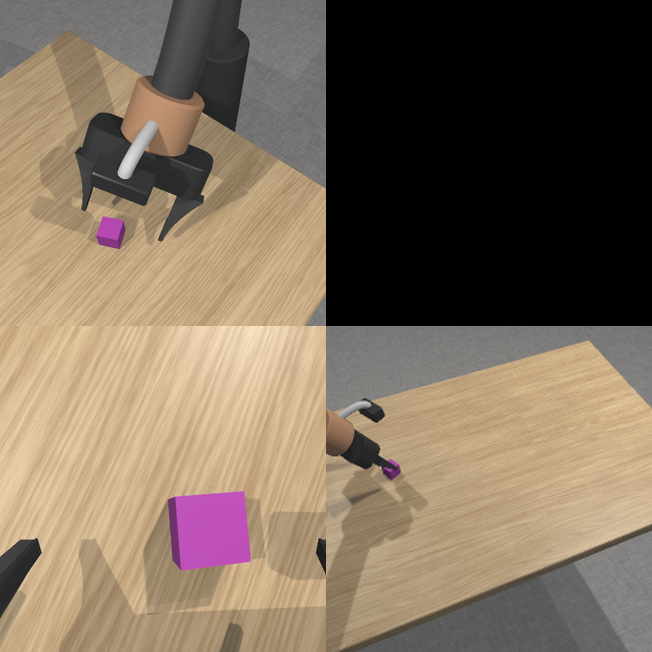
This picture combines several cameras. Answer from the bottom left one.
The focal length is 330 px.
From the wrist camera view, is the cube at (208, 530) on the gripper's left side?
no
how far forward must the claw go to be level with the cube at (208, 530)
1.2 cm
